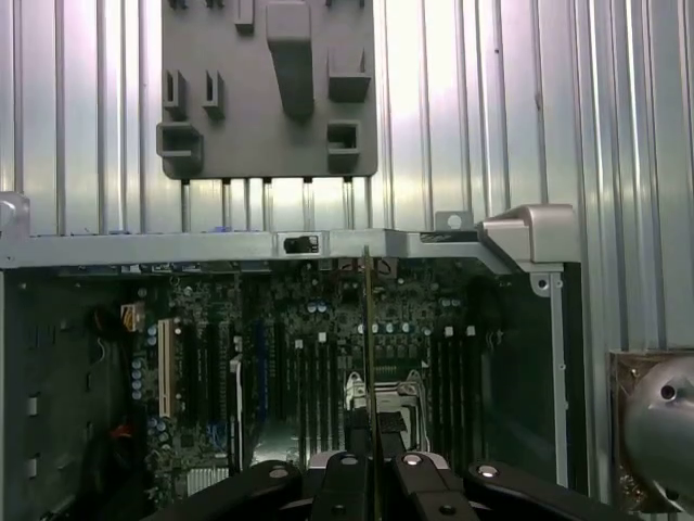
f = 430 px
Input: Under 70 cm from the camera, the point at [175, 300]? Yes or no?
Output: Yes
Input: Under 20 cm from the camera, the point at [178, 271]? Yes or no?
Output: No
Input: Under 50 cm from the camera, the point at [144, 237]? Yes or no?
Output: Yes
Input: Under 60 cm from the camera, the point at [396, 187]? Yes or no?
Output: Yes
